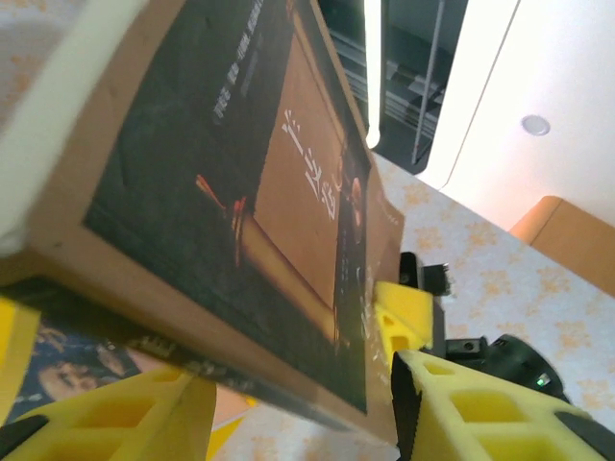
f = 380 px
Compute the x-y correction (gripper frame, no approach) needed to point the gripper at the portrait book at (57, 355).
18.2 cm left / 12.8 cm down.

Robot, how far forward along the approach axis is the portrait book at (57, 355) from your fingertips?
13.3 cm.

